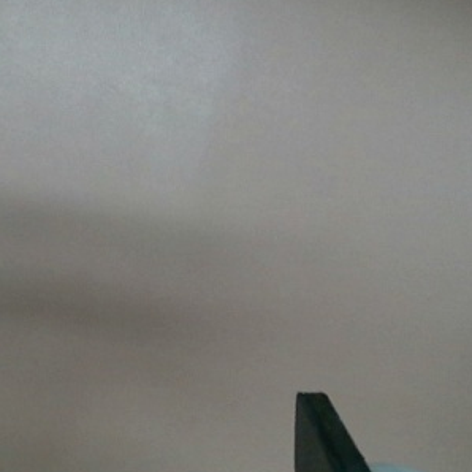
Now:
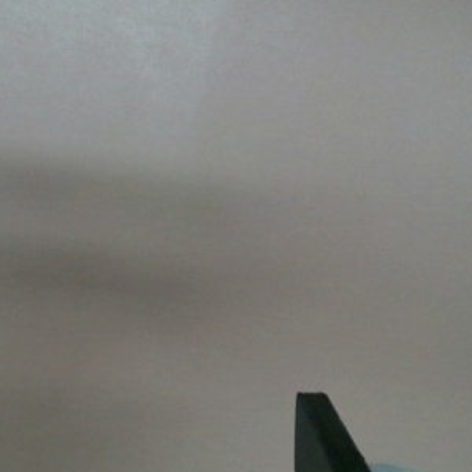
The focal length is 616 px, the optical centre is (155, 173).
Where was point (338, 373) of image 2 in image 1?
hidden
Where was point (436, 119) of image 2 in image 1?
[427, 180]
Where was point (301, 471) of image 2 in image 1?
on the gripper
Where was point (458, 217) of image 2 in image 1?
[448, 276]
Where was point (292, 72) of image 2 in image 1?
[289, 132]
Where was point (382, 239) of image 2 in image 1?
[375, 296]
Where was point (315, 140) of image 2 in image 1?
[311, 198]
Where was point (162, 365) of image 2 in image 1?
[157, 417]
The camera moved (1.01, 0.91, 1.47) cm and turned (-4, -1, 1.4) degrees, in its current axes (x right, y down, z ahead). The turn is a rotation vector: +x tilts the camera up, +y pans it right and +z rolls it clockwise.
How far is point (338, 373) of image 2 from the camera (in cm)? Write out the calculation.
In image 1: hidden, so can't triangulate
Depth by eye ≈ 56.2 cm
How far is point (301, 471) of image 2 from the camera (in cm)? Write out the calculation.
In image 1: it moves with the camera, so can't triangulate
Depth by eye ≈ 14.5 cm
